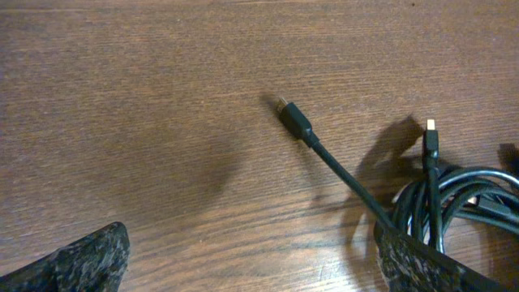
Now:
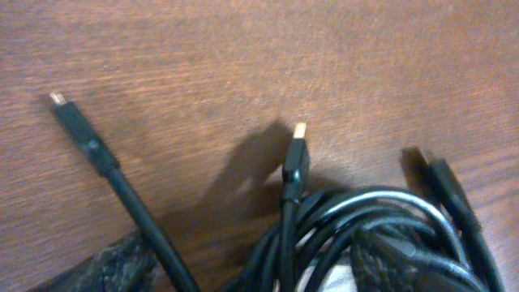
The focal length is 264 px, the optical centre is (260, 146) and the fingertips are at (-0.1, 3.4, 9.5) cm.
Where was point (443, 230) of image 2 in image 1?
out of view
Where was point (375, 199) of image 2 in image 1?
[482, 176]
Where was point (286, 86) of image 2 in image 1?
[420, 89]
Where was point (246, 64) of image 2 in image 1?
[394, 72]
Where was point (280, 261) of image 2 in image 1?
[430, 202]
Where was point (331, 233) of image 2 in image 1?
[454, 191]
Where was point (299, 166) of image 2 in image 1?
[437, 147]
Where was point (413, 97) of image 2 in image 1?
[517, 105]
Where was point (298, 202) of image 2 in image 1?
[437, 169]
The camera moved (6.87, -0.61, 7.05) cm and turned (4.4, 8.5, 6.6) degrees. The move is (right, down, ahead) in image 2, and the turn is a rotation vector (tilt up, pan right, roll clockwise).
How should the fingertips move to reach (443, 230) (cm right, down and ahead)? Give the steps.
Same point in image 1: out of view, so can't triangulate
Depth by eye: about 11.5 cm
Right of the camera = (x - centre x) * depth / focal length = (443 - 260) * 11.5 / 264 = 8.0 cm
Down from the camera = (y - centre y) * depth / focal length = (230 - 146) * 11.5 / 264 = 3.7 cm
Offset = (right, down, depth) - fingertips = (8.0, 3.7, 11.5) - (-0.1, 3.4, 9.5) = (8.1, 0.3, 2.0) cm
Would the fingertips close on that exact spot? no
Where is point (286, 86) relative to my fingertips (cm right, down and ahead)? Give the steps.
Same point in image 1: (420, 89)
Lens distortion: small
Corrected for the turn = (420, 89) rotated by (-4.4, -8.5, -6.6) degrees = (363, 99)
Disparity in x = 363 - 286 = 77 px
Pixels from centre = 363 - 260 = 103 px
Depth = (focal length * move right - pixels from centre * move ahead) / disparity = (264 * 6.87 - 103 * 7.05) / 77 = (1813.68 - 726.15) / 77 = 1087.53 / 77 = 14.1 cm
Right of the camera = (x - centre x) * depth / focal length = (286 - 260) * 14.1 / 264 = 1.4 cm
Down from the camera = (y - centre y) * depth / focal length = (86 - 146) * 14.1 / 264 = -3.2 cm
Offset = (right, down, depth) - fingertips = (1.4, -3.2, 14.1) - (-0.1, 3.4, 9.5) = (1.5, -6.6, 4.6) cm
Would the fingertips close on that exact spot? no
